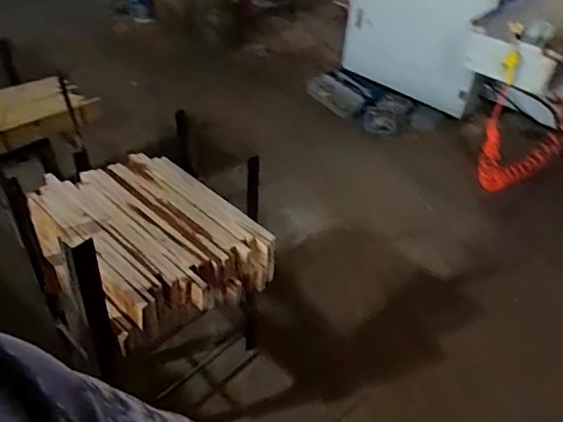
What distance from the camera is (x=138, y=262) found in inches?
49.46

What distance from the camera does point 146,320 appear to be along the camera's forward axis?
120.9cm

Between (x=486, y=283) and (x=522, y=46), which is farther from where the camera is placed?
(x=486, y=283)

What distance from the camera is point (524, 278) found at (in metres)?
2.218

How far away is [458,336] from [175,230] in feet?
3.450

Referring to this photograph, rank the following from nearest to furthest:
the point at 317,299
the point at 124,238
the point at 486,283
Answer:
the point at 124,238 → the point at 317,299 → the point at 486,283

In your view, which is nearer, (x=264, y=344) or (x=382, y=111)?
(x=264, y=344)

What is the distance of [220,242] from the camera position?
129.5cm

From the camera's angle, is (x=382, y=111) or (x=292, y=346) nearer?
(x=292, y=346)

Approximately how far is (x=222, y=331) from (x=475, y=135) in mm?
1708

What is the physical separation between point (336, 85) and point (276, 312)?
1366 mm

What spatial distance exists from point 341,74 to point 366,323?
1.514 m

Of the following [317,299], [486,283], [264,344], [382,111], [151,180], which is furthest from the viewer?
[382,111]

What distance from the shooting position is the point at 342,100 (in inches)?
108.11

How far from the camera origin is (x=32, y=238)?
1438mm

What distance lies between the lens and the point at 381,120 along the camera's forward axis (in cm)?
273.8

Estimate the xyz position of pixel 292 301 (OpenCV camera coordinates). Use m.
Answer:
(0.042, 0.337, 1.941)

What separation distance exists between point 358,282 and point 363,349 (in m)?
0.342

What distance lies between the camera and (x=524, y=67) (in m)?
1.985

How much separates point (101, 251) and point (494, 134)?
1685mm

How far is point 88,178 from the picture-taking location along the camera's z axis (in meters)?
1.471

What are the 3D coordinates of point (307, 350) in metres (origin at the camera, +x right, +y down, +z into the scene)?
(0.089, 0.484, 1.818)

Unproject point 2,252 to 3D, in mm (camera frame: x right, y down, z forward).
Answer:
(-773, 116, 1454)
